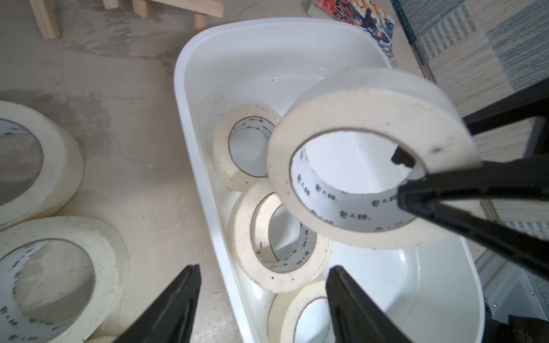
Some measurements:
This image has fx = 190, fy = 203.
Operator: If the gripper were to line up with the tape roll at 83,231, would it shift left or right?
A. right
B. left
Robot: B. left
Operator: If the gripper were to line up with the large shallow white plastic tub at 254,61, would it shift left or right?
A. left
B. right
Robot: A. left
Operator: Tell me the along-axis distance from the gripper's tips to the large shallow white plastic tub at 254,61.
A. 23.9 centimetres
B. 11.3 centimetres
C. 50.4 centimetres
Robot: A. 23.9 centimetres
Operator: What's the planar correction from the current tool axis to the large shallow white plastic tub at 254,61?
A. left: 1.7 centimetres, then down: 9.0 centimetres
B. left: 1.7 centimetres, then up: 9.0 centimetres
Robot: B. left: 1.7 centimetres, then up: 9.0 centimetres
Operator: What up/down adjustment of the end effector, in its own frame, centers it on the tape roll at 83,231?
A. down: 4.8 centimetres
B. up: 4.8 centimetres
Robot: A. down: 4.8 centimetres
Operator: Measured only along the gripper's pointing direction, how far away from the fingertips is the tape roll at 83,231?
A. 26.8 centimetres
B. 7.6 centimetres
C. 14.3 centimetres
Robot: B. 7.6 centimetres
